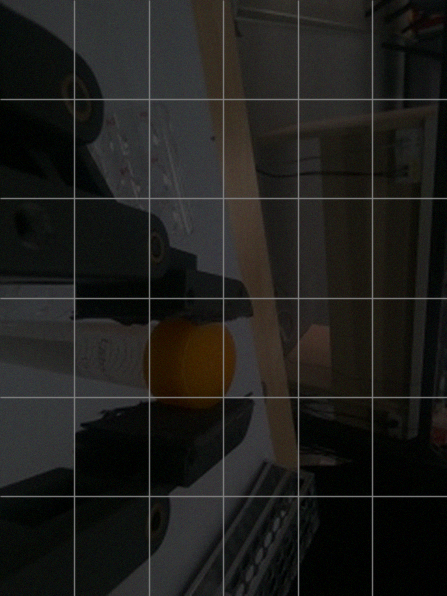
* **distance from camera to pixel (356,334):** 1.7 m
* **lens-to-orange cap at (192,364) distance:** 0.1 m
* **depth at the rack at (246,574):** 0.5 m
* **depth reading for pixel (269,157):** 1.7 m
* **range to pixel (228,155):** 0.4 m
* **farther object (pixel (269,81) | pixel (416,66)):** Pixel (416,66)
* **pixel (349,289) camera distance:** 1.6 m
